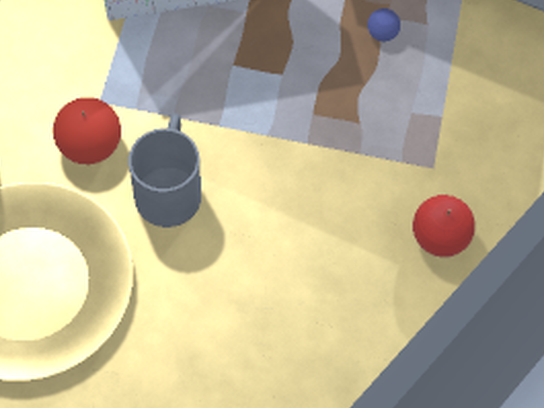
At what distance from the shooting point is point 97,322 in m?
1.377

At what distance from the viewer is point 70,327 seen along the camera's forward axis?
138.2cm

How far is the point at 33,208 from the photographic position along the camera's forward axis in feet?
4.704

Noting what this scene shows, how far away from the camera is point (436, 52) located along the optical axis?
154.6 centimetres
